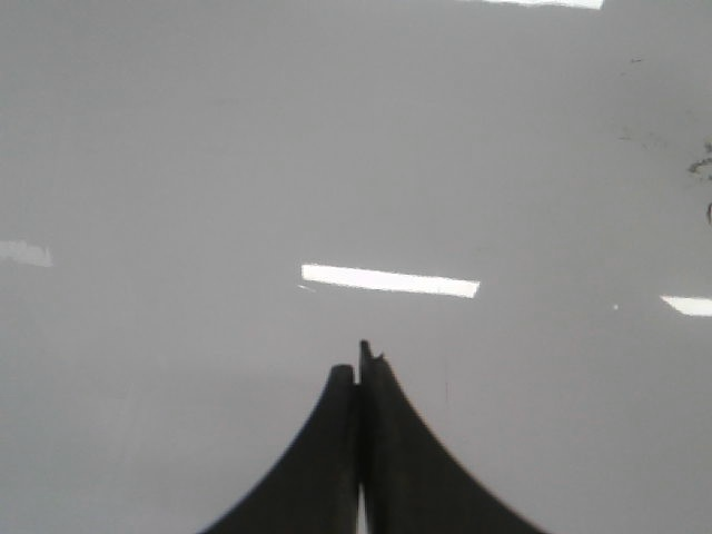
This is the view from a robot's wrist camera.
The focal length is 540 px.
Q: For this image, determine the depth of the point at (176, 142). Give it in cm.
A: 38.1 centimeters
Q: For this image, determine the depth of the point at (156, 483). Give it in cm.
A: 35.3 centimeters
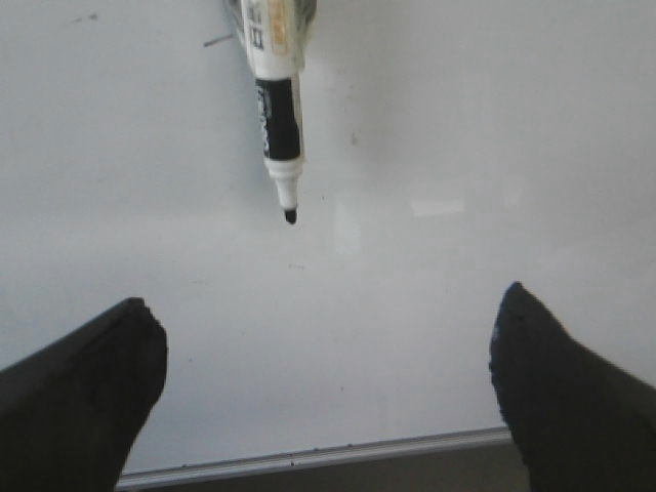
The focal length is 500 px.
Q: For this image, determine the depth of the point at (599, 194). Give it in cm.
A: 22.9 centimeters
Q: For this image, determine the depth of the point at (344, 196). Give it in cm.
A: 21.9 centimeters
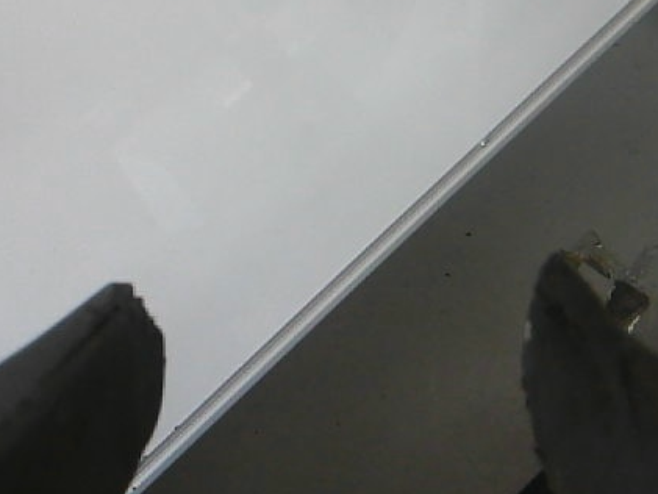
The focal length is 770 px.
Q: For this image, determine the depth of the point at (246, 38). Give it in cm.
A: 32.8 centimeters
Q: For this image, determine the depth of the point at (266, 411). Give it in cm.
A: 104.6 centimeters
